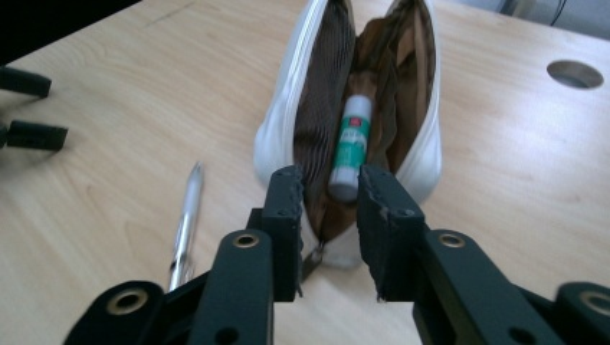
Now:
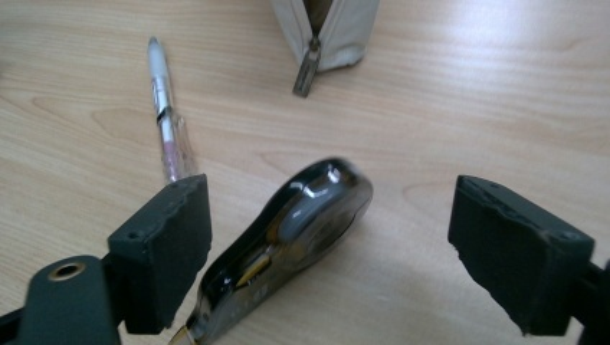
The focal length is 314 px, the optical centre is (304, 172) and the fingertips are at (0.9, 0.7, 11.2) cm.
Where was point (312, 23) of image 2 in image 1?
[321, 237]
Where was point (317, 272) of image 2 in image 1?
out of view
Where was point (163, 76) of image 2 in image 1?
[191, 215]
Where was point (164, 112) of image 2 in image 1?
[178, 260]
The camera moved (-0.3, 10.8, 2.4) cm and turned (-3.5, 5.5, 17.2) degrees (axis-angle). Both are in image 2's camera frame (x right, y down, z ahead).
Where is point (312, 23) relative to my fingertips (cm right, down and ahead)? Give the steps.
Match in image 1: (321, 237)
Lens distortion: small
Without the rotation = (321, 237) rotated by (3.5, -5.5, -17.2) degrees = (307, 214)
Parallax in y = 214 - 23 = 191 px
Pixels from centre = 214 - 172 = 42 px
Depth = (focal length * move down - pixels from centre * move ahead) / parallax = (314 * 10.8 - 42 * 2.4) / 191 = (3391.2 - 100.8) / 191 = 3290.4 / 191 = 17.2 cm
Right of the camera = (x - centre x) * depth / focal length = (312 - 304) * 17.2 / 314 = 0.4 cm
Down from the camera = (y - centre y) * depth / focal length = (23 - 172) * 17.2 / 314 = -8.2 cm
Offset = (right, down, depth) - fingertips = (0.4, -8.2, 17.2) - (0.9, 0.7, 11.2) = (-0.5, -8.9, 6.0) cm
Would closing now pinch that exact spot? no
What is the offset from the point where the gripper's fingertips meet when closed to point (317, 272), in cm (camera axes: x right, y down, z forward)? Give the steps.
Match in image 1: out of view, so can't triangulate
Estimated depth: about 13.5 cm
Right of the camera = (x - centre x) * depth / focal length = (317 - 304) * 13.5 / 314 = 0.6 cm
Down from the camera = (y - centre y) * depth / focal length = (272 - 172) * 13.5 / 314 = 4.3 cm
Offset = (right, down, depth) - fingertips = (0.6, 4.3, 13.5) - (0.9, 0.7, 11.2) = (-0.3, 3.6, 2.3) cm
Would closing now pinch that exact spot? no
